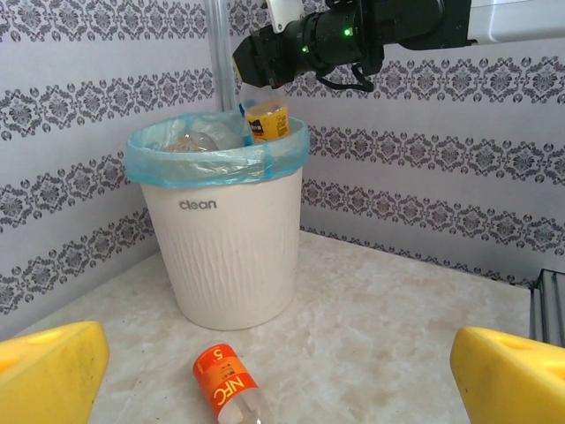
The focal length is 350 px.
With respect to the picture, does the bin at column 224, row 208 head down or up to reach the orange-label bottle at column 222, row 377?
down

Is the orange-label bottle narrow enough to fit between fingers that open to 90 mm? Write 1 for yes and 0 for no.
1

